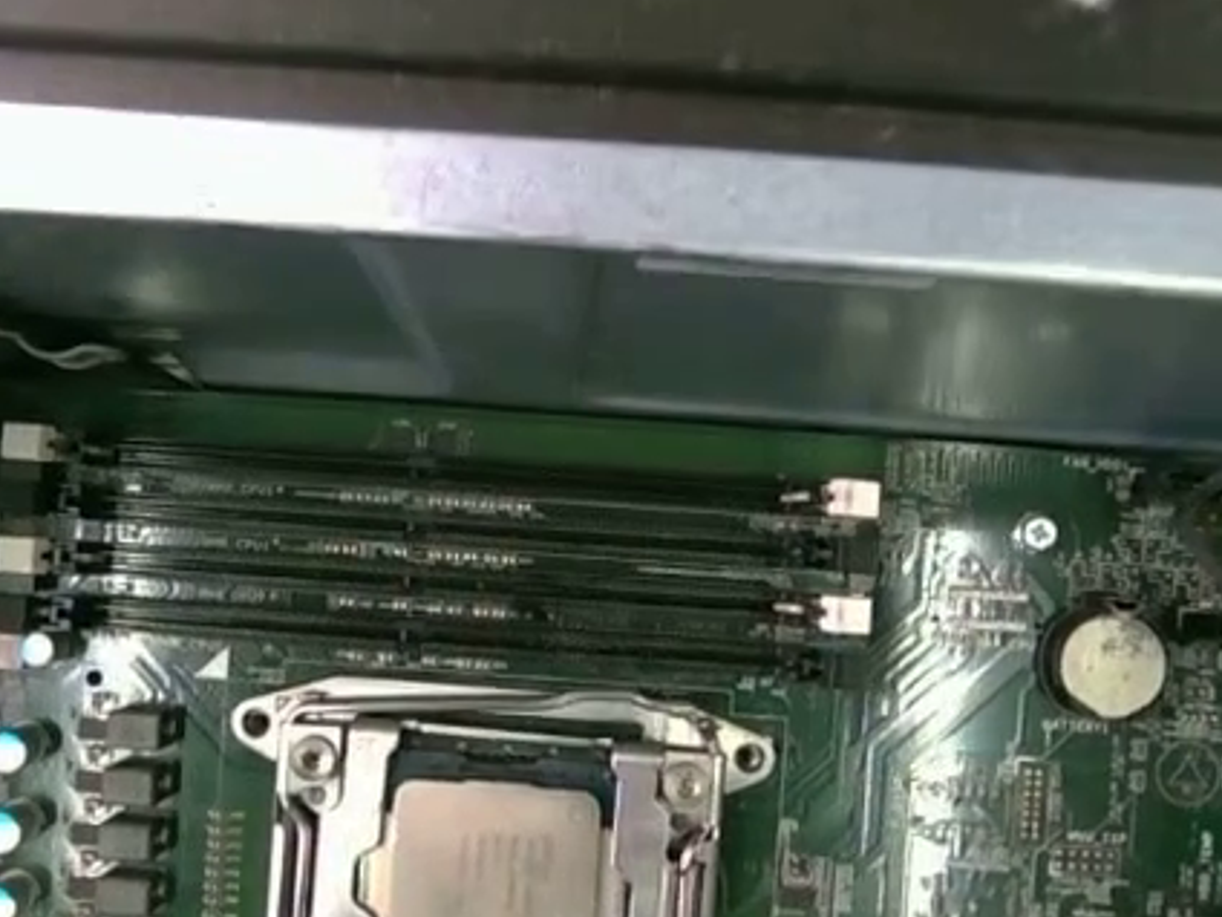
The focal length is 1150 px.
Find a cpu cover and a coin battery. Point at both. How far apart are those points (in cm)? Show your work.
Cpu cover: at (690, 768), depth ≈ 21.1 cm
Coin battery: at (1108, 658), depth ≈ 21.3 cm
Difference in the image plane ≈ 8.1 cm
Depth difference = 21.3 - 21.1 = 0.2 cm
Straight-line distance = sqrt(difference in the image plane^2 + depth difference^2) = sqrt(8.1^2 + 0.2^2) = 8.1 cm
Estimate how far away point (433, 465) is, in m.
0.217
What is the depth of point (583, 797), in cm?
21.0
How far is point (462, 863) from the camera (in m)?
0.209
